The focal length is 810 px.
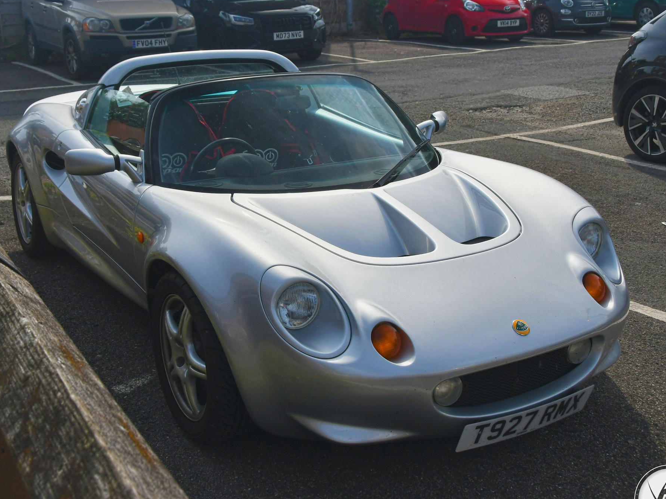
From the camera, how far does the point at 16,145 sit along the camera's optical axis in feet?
16.9

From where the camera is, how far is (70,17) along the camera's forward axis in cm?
1353

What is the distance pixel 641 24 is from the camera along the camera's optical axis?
1891 centimetres

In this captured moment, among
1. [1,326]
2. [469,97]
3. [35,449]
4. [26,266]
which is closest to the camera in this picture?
[35,449]

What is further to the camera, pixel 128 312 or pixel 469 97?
pixel 469 97

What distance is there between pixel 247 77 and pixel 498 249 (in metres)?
1.61

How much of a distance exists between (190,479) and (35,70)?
14.0 m

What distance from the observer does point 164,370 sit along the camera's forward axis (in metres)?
3.25

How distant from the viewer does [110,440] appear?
4.48ft

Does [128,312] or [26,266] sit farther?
[26,266]

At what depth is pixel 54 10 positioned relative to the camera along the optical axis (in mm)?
14180

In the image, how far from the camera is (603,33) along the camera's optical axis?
18.6 m

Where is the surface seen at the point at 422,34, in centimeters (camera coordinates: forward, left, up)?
(1948, -217, 520)

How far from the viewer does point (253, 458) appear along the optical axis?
2.99m

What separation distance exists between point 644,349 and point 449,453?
130 cm

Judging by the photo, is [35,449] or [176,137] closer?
[35,449]

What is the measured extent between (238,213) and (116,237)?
3.04ft

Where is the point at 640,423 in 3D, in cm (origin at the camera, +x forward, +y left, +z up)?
(313, -117, -66)

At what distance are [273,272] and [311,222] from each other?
1.49ft

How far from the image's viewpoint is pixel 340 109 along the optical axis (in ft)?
13.0

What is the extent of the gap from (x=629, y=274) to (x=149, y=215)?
2777 millimetres

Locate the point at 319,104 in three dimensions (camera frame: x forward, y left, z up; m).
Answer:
(3.95, 0.06, 0.71)

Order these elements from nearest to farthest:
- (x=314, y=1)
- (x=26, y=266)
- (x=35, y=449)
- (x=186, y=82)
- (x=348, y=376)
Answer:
(x=35, y=449) → (x=348, y=376) → (x=186, y=82) → (x=26, y=266) → (x=314, y=1)
